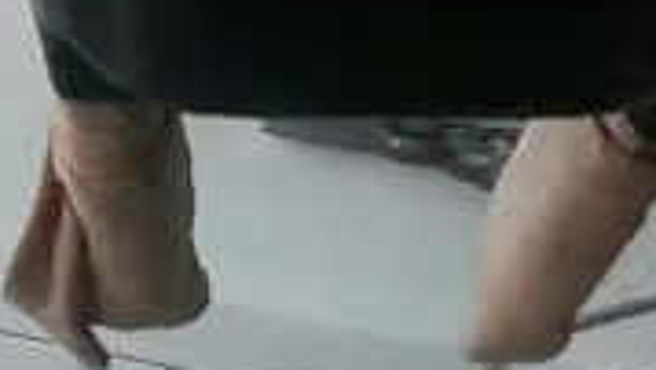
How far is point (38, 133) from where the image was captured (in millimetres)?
1490

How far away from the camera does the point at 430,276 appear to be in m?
1.465

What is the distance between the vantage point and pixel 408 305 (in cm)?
147.1

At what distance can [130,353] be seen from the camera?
1283 mm

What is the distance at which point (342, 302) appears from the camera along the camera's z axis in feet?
4.852

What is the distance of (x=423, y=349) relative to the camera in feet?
4.841

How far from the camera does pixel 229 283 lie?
149.3cm

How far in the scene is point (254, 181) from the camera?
147.5cm

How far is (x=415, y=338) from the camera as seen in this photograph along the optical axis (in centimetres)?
147.8
